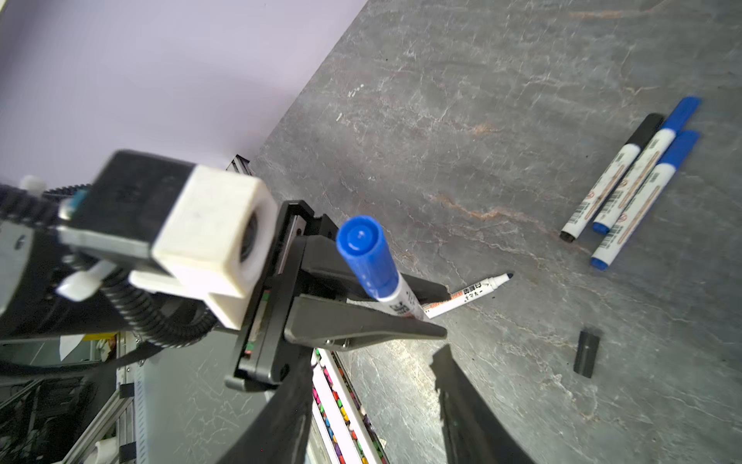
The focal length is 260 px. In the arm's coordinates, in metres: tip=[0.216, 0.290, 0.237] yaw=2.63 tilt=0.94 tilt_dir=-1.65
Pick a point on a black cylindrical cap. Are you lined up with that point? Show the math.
Black cylindrical cap: at (653, 121)
Spot straight below the gripper: (479, 341)
Offset right in the picture ≈ 0.185 m
Offset up in the picture ≈ 0.184 m
Picture right, in the arm's axes = (cos(yaw), sin(yaw)) = (cos(2.63), sin(2.63)) = (-0.872, 0.490)
Picture up, in the arm's axes = (-sin(yaw), cos(yaw)) = (-0.490, -0.872)
Move = offset right · picture right + offset up · picture up = 0.185 · (-0.872, 0.490) + 0.184 · (-0.490, -0.872) = (-0.251, -0.070) m
Target = tip + move = (0.216, 0.290) + (-0.251, -0.070) = (-0.035, 0.220) m
Length of the move = √((-0.251)² + (-0.070)²) = 0.261 m
Lined up (within 0.02 m)? 0.261 ≥ 0.02, so no
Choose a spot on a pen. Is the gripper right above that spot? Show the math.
Pen: at (681, 147)
Spot straight below the gripper: (479, 341)
Offset right in the picture ≈ 0.194 m
Offset up in the picture ≈ 0.153 m
Picture right, in the arm's axes = (cos(yaw), sin(yaw)) = (cos(2.63), sin(2.63)) = (-0.872, 0.490)
Picture up, in the arm's axes = (-sin(yaw), cos(yaw)) = (-0.490, -0.872)
Move = offset right · picture right + offset up · picture up = 0.194 · (-0.872, 0.490) + 0.153 · (-0.490, -0.872) = (-0.244, -0.038) m
Target = tip + move = (0.216, 0.290) + (-0.244, -0.038) = (-0.028, 0.252) m
Length of the move = √((-0.244)² + (-0.038)²) = 0.247 m
Lined up (within 0.02 m)? 0.247 ≥ 0.02, so no
